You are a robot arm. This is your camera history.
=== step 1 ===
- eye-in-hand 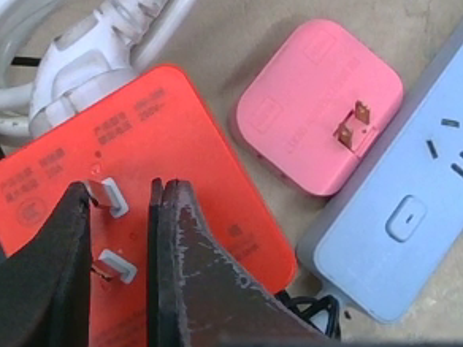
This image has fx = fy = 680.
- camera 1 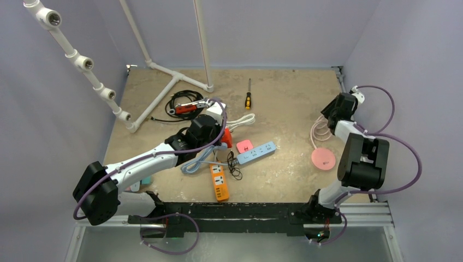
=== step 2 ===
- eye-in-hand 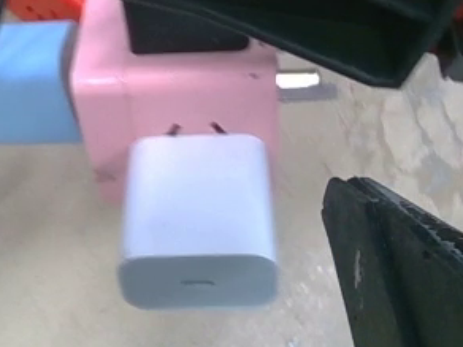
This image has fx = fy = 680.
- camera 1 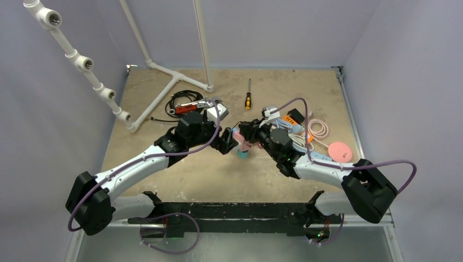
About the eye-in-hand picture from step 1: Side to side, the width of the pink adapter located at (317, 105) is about 5.5 centimeters.
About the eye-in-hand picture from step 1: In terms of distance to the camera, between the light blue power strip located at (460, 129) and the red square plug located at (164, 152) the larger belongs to the light blue power strip.
